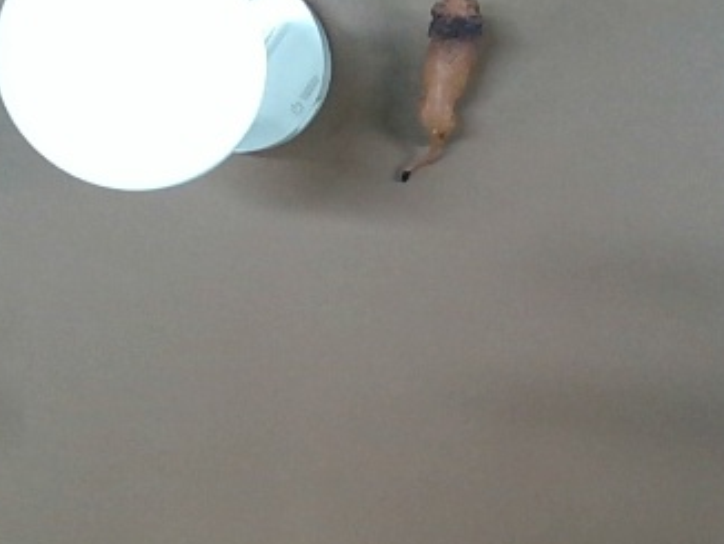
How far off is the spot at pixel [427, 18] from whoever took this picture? 58.9 centimeters
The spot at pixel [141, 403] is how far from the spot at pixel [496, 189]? 30.8 centimeters
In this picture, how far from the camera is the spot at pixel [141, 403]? 65.3 centimeters
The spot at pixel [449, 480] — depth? 64.2 centimeters
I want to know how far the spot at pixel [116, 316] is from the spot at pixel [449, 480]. 27.7 centimeters
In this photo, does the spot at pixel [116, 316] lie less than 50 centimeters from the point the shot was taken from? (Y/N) N
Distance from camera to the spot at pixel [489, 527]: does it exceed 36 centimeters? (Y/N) Y
